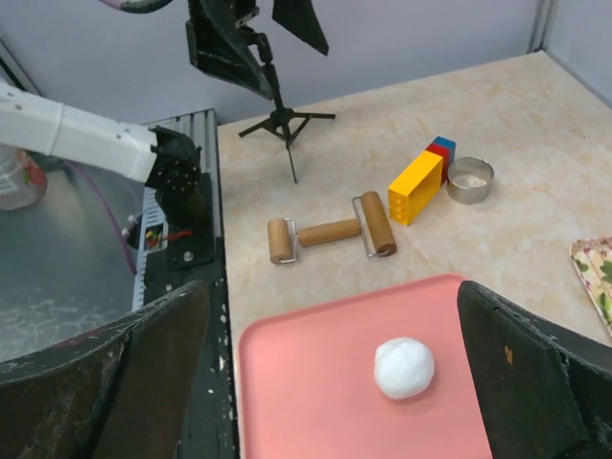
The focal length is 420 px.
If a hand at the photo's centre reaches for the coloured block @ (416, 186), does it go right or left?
right
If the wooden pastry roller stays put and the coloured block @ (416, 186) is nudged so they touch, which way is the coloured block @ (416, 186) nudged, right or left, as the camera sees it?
left
